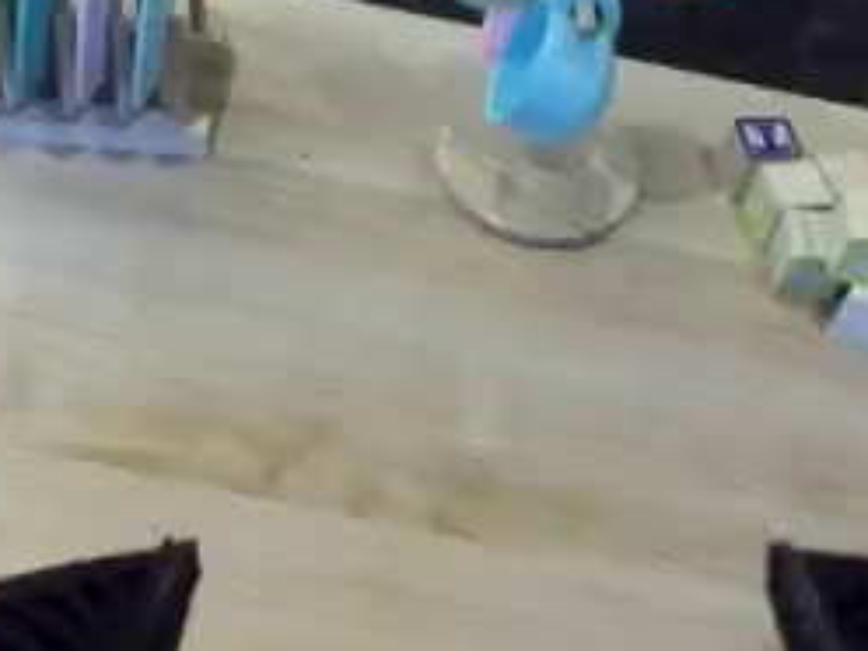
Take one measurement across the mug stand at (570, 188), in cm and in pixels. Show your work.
Real size ≈ 9.6 cm
Edge pixels: (444, 181), (639, 193)
Size in pixels = sqrt((639 - 444)^2 + (193 - 181)^2) = 195 px
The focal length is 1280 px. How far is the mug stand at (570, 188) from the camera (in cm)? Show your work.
Depth = focal length * real size / size in pixels = 1280 * 9.6 / 195 = 63.0 cm
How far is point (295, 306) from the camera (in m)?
0.568
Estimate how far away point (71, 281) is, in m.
0.558
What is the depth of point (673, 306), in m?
0.600
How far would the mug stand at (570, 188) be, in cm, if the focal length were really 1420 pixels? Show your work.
Depth = focal length * real size / size in pixels = 1420 * 9.6 / 195 = 69.9 cm
